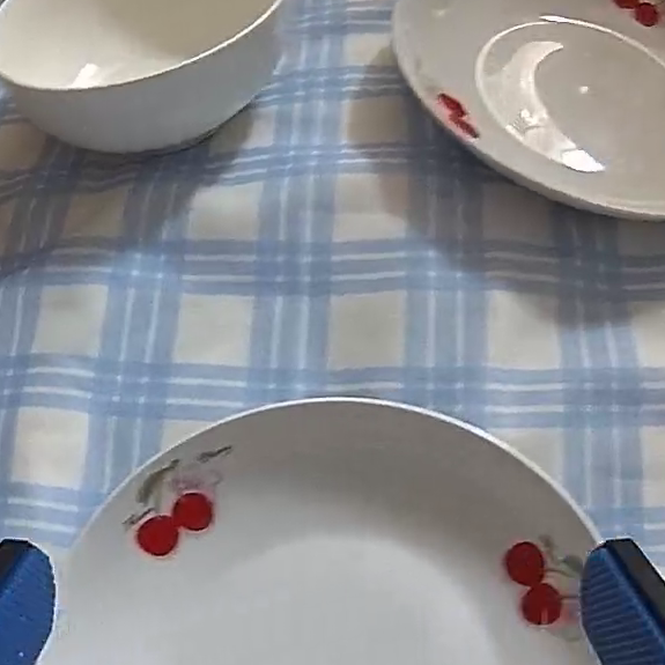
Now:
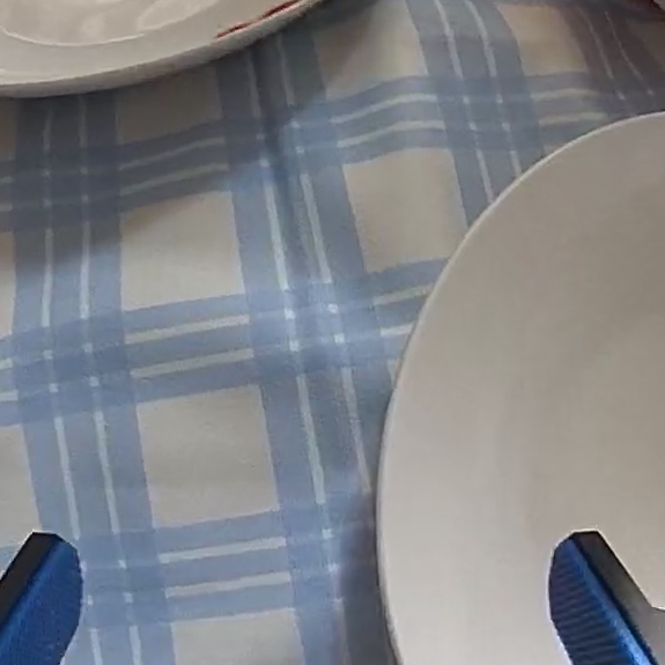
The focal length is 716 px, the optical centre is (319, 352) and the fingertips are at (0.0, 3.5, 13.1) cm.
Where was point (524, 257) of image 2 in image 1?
out of view
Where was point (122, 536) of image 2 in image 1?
[620, 509]
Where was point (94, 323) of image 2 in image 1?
[620, 371]
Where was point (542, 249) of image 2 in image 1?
out of view
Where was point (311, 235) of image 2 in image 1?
out of view
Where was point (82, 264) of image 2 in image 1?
[606, 330]
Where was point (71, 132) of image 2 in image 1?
[590, 238]
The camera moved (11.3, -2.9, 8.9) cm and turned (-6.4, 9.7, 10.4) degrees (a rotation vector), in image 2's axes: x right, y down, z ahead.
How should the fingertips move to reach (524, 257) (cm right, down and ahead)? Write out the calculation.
In image 1: out of view, so can't triangulate
Depth by eye ≈ 15.3 cm
Right of the camera = (x - centre x) · depth / focal length = (524 - 319) · 15.3 / 716 = 4.4 cm
Down from the camera = (y - centre y) · depth / focal length = (257 - 352) · 15.3 / 716 = -2.0 cm
From the fingertips = (right, down, depth) - fingertips = (4.4, -2.0, 15.3) - (0.0, 3.5, 13.1) = (4.4, -5.5, 2.2) cm
Between the fingers? no
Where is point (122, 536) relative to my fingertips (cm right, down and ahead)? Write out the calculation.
In image 1: (620, 509)
Lens distortion: too large to triangulate
Depth by eye ≈ 15.0 cm
Right of the camera ≈ -4.3 cm
Down from the camera ≈ 4.0 cm
From the fingertips = (right, down, depth) - fingertips = (-4.3, 4.0, 15.0) - (0.0, 3.5, 13.1) = (-4.3, 0.5, 1.9) cm
Between the fingers? no
